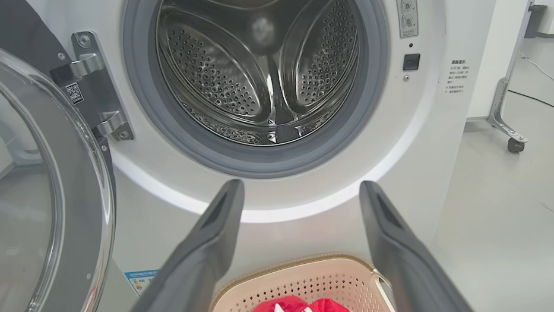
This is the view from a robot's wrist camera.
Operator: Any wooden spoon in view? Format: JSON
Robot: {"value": false}
